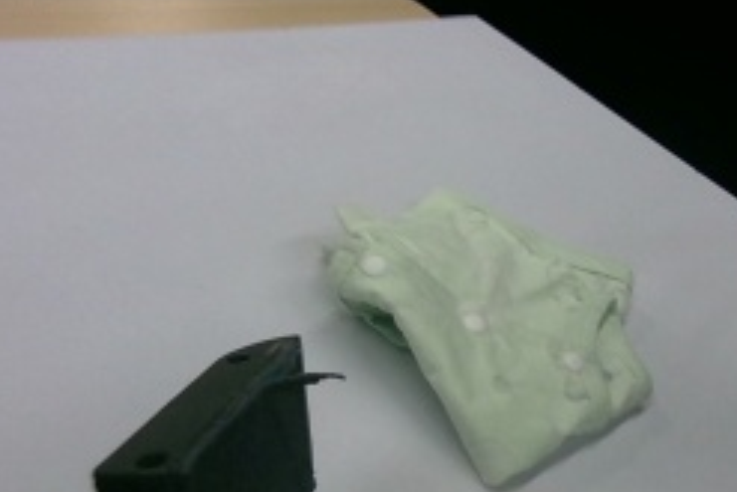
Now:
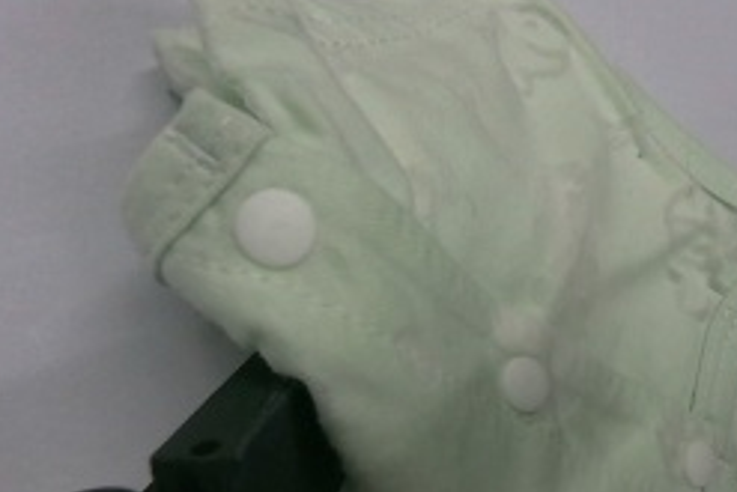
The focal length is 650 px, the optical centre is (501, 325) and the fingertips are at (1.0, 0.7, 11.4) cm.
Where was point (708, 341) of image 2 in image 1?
[576, 319]
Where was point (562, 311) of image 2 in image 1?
[490, 302]
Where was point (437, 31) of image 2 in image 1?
[426, 221]
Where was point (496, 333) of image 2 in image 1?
[460, 307]
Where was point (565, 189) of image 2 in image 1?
[488, 264]
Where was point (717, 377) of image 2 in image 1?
[582, 331]
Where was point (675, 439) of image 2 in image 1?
[557, 351]
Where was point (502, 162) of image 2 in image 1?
[457, 255]
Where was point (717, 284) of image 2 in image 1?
[580, 299]
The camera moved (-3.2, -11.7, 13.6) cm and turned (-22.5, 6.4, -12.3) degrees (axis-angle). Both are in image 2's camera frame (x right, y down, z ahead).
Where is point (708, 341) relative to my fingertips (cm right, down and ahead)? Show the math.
In image 1: (576, 319)
Lens distortion: small
With the camera's turn undone = (576, 319) rotated by (22.5, -6.4, 12.3) degrees = (534, 62)
Disparity in y = 62 - 341 = -279 px
Pixels from centre = 62 - 325 = -263 px
Depth = (focal length * move down - pixels from centre * move ahead) / disparity = (650 * (-11.7) - (-263) * 13.6) / (-279) = (-7605 - (-3576.8)) / (-279) = -4028.2 / (-279) = 14.4 cm
Right of the camera = (x - centre x) * depth / focal length = (708 - 501) * 14.4 / 650 = 4.6 cm
Down from the camera = (y - centre y) * depth / focal length = (341 - 325) * 14.4 / 650 = 0.4 cm
Offset = (right, down, depth) - fingertips = (4.6, 0.4, 14.4) - (1.0, 0.7, 11.4) = (3.6, -0.3, 3.0) cm
Would the fingertips close on that exact spot? no
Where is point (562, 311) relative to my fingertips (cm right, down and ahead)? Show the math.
In image 1: (490, 302)
Lens distortion: small
With the camera's turn undone = (490, 302) rotated by (22.5, -6.4, 12.3) degrees = (447, 18)
Disparity in y = 18 - 311 = -293 px
Pixels from centre = 18 - 325 = -307 px
Depth = (focal length * move down - pixels from centre * move ahead) / disparity = (650 * (-11.7) - (-307) * 13.6) / (-293) = (-7605 - (-4175.2)) / (-293) = -3429.8 / (-293) = 11.7 cm
Right of the camera = (x - centre x) * depth / focal length = (562 - 501) * 11.7 / 650 = 1.1 cm
Down from the camera = (y - centre y) * depth / focal length = (311 - 325) * 11.7 / 650 = -0.3 cm
Offset = (right, down, depth) - fingertips = (1.1, -0.3, 11.7) - (1.0, 0.7, 11.4) = (0.1, -1.0, 0.3) cm
Would the fingertips close on that exact spot? maybe
